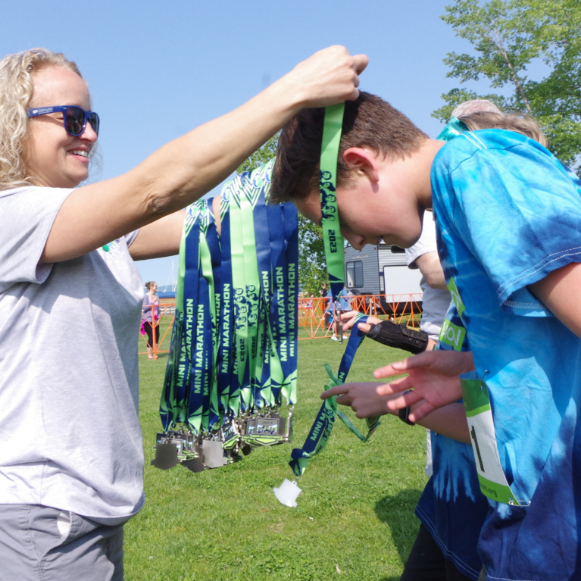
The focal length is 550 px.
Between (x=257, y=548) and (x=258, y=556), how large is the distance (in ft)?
0.34

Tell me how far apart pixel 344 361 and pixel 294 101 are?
1.13 meters

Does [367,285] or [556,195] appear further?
[367,285]

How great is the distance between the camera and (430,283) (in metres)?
2.91

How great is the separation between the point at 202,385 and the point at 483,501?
3.50 ft

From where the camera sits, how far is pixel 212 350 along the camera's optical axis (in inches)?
83.4

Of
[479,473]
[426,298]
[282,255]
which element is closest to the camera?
[479,473]

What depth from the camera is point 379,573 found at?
3652 mm

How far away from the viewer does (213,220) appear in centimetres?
209

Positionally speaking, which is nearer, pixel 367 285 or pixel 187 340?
pixel 187 340

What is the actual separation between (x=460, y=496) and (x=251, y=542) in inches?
111

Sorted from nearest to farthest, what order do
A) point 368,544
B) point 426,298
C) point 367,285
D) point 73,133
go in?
1. point 73,133
2. point 426,298
3. point 368,544
4. point 367,285

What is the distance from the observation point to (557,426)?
1.21 metres

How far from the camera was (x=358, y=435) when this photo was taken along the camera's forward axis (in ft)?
7.71

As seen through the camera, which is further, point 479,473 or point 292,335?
point 292,335

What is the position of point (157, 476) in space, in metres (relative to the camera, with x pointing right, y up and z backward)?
(-1.40, -1.96, -5.77)

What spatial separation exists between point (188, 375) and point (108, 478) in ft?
2.05

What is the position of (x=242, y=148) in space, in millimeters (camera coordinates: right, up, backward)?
(-114, 338, -1304)

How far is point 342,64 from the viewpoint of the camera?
53.1 inches

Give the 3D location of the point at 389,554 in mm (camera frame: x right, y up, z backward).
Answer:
(713, -1899, -3920)

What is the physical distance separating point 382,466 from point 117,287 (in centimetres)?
462

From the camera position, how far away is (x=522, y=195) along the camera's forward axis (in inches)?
43.9

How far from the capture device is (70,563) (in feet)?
4.94
